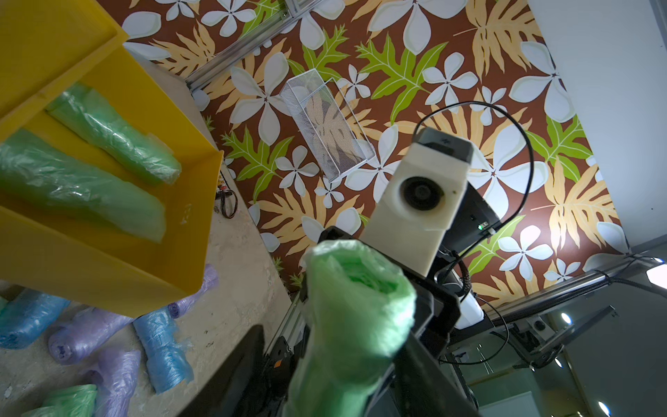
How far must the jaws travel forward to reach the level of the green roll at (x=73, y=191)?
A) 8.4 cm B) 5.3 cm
A) 8.4 cm
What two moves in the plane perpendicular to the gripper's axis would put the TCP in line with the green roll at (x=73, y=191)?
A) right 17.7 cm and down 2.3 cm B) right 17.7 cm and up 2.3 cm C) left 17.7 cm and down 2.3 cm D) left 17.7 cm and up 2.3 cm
D) left 17.7 cm and up 2.3 cm
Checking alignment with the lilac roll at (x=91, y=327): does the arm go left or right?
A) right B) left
B) left
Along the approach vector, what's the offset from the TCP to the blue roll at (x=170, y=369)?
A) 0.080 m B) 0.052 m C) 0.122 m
C) 0.122 m
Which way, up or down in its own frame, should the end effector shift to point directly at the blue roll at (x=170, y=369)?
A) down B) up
A) down
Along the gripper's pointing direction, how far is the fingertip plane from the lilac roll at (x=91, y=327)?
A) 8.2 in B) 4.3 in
B) 4.3 in
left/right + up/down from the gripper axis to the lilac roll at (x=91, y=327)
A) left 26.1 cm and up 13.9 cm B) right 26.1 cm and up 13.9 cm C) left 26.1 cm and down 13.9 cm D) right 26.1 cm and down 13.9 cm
C) left 26.1 cm and down 13.9 cm
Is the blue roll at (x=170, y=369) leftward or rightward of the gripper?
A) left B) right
A) left
